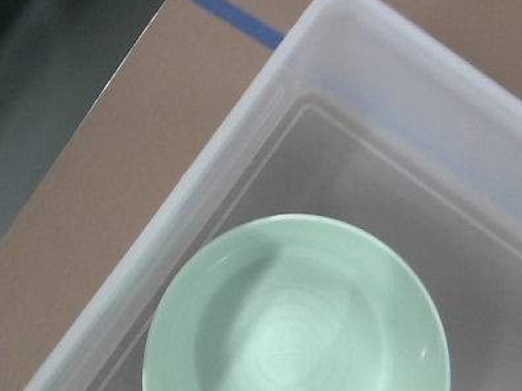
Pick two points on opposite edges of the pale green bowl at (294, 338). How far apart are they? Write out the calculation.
Physical size ≈ 12.8 cm
Opposite edges: (149, 329), (443, 329)
Apparent size = 443 - 149 = 294 px
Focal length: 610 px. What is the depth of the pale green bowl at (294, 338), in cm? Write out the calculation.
Depth = focal length × physical size / apparent size = 610 × 12.8 / 294 = 26.6 cm
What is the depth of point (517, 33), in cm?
33.6
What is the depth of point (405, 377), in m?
0.282
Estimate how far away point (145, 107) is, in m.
0.318
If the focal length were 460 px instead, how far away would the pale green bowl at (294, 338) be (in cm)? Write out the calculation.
Depth = focal length × physical size / apparent size = 460 × 12.8 / 294 = 20.0 cm
